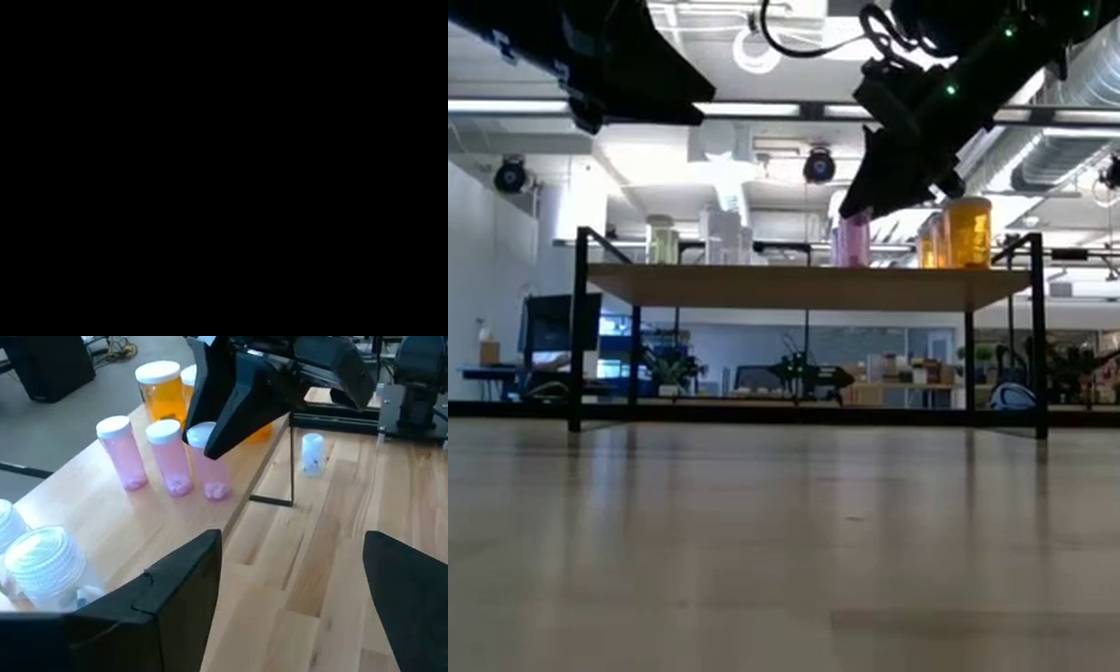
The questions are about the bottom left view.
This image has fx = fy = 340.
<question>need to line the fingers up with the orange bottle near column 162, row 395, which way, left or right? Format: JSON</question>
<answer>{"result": "left"}</answer>
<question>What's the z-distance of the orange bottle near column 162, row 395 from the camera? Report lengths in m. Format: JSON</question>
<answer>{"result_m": 0.349}</answer>
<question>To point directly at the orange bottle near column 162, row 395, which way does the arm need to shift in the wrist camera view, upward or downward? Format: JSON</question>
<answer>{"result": "up"}</answer>
